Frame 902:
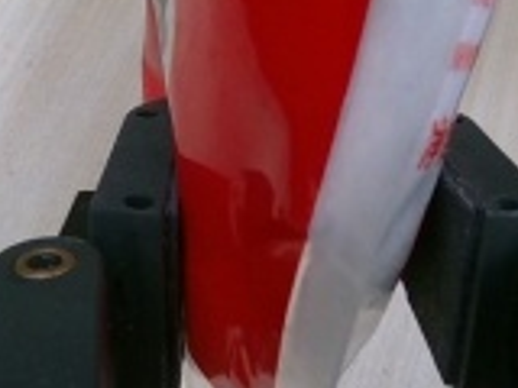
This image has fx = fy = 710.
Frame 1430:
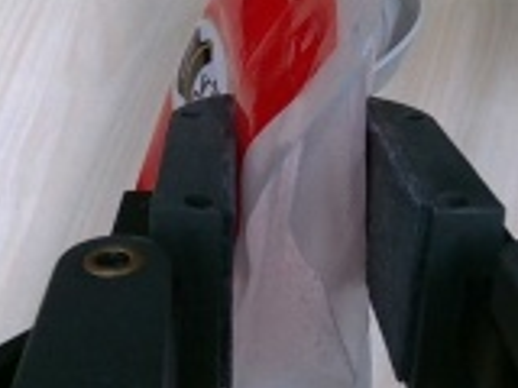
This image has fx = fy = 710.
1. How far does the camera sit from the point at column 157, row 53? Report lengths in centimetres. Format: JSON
{"value_cm": 38.5}
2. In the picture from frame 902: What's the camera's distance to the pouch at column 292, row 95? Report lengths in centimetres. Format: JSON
{"value_cm": 6.9}
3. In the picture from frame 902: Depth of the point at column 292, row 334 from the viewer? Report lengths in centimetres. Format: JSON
{"value_cm": 7.9}
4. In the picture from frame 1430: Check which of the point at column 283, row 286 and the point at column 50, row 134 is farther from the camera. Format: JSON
{"value": "point at column 50, row 134"}
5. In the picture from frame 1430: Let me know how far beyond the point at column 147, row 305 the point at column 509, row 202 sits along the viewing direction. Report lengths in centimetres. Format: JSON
{"value_cm": 30.0}
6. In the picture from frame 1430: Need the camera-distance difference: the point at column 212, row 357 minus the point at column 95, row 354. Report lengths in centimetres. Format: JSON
{"value_cm": 2.4}
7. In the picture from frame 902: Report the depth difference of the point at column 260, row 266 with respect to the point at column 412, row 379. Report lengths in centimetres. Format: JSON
{"value_cm": -13.5}
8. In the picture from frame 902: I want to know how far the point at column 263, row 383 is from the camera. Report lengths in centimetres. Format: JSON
{"value_cm": 8.3}
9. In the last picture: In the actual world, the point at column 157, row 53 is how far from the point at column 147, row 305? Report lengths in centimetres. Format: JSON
{"value_cm": 33.0}
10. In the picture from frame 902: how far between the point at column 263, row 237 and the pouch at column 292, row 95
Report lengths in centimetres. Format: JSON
{"value_cm": 1.6}
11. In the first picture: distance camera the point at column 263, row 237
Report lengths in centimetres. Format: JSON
{"value_cm": 7.6}
